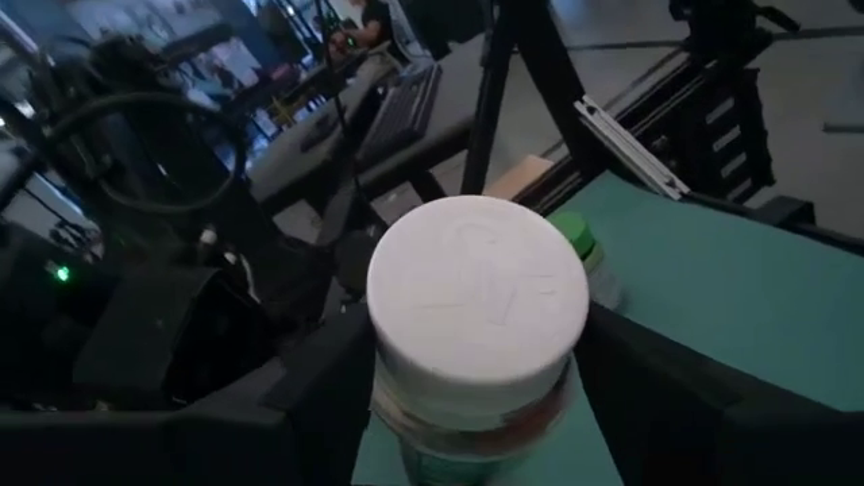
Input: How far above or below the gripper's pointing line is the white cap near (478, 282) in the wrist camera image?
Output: About 1.6 cm up.
